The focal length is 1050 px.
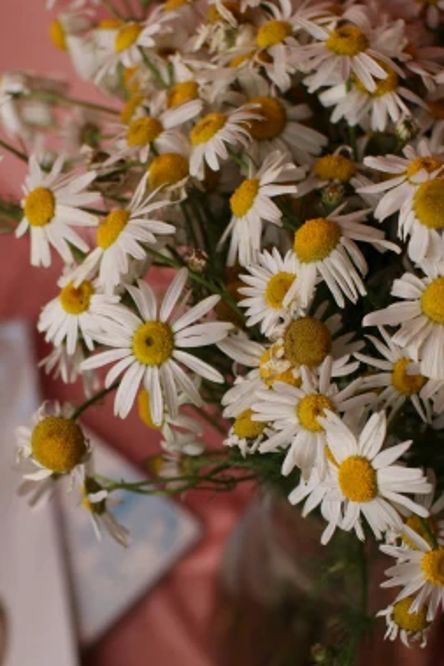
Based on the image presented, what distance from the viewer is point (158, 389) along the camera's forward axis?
38cm

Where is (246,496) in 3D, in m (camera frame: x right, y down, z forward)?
(0.02, 0.12, 0.75)

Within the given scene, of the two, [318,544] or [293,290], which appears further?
[318,544]

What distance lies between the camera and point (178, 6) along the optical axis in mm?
450

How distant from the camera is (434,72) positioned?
0.43 m

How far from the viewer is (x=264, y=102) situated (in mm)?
418

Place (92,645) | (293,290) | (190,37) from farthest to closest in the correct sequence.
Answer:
(92,645) > (190,37) > (293,290)

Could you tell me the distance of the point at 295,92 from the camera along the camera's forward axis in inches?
17.6

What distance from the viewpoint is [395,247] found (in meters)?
0.37

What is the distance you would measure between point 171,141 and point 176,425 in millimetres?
109

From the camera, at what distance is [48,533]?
71cm

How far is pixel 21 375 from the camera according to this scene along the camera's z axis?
788mm

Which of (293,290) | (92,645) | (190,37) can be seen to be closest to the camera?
(293,290)

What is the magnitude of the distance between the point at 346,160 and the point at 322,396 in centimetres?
10

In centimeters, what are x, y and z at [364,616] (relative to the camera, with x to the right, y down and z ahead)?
(6, 13, 47)

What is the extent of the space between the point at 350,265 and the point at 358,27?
112 millimetres

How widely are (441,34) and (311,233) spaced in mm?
191

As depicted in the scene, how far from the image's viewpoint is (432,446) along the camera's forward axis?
43 cm

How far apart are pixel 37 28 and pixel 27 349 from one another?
9.5 inches

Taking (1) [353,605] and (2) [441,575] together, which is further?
(1) [353,605]

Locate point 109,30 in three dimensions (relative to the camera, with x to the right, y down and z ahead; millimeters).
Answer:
(-50, -134, 480)

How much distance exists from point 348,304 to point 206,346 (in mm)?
58
